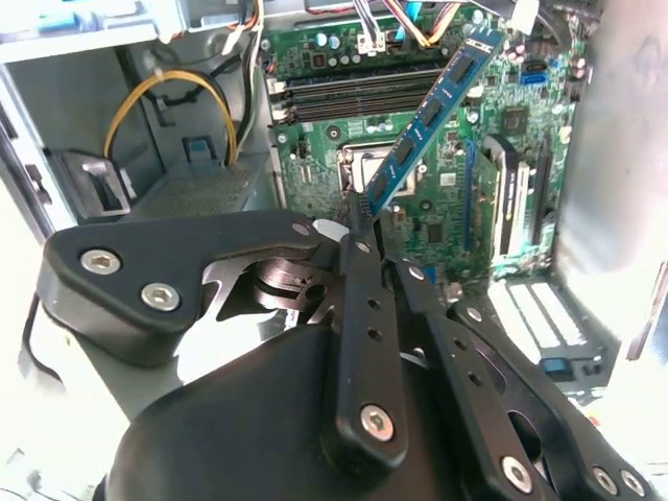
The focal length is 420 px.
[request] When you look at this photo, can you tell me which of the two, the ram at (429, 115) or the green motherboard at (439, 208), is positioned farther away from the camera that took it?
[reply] the green motherboard
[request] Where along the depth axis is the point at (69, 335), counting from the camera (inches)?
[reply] 2.8 inches
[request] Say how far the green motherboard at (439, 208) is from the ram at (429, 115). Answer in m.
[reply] 0.231 meters
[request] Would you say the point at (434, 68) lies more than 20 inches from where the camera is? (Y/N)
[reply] N
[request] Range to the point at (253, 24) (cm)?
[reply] 28.2 centimeters
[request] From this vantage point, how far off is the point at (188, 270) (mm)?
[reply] 84 millimeters
